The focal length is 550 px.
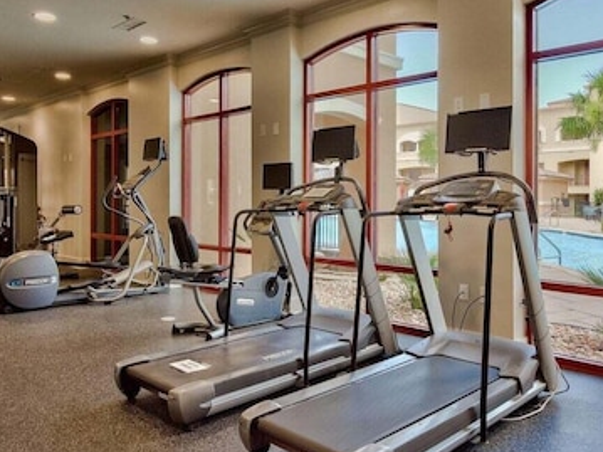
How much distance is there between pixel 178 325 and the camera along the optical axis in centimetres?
545

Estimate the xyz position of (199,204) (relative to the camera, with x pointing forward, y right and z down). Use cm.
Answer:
(835, -153, -35)

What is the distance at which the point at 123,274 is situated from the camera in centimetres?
727

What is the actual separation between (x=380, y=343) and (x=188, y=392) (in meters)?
1.76

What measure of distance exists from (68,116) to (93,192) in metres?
1.78

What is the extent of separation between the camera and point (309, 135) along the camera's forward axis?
6.37 metres

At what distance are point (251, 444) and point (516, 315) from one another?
2.61 metres

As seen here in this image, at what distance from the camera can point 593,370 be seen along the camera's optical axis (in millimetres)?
4176

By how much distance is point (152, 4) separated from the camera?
5.92 m

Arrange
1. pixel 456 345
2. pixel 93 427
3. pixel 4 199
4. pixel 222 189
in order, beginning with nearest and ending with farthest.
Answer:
pixel 93 427, pixel 456 345, pixel 222 189, pixel 4 199

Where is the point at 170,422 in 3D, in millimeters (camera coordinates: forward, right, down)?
(3406, -772, 1156)

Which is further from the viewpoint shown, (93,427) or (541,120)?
(541,120)

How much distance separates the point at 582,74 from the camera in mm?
4287

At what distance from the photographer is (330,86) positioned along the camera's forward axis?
6.20 metres

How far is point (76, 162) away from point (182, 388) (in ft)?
28.1

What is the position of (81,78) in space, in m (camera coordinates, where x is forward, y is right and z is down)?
(9.65, -3.84, -2.61)

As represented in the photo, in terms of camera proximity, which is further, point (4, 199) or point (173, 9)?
point (4, 199)

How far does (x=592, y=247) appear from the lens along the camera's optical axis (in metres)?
4.31

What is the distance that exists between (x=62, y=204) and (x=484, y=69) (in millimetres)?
9396

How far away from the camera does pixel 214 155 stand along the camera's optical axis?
7995mm

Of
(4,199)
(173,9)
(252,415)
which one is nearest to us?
(252,415)

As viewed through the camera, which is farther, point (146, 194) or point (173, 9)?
point (146, 194)

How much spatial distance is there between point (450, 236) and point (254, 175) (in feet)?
9.36
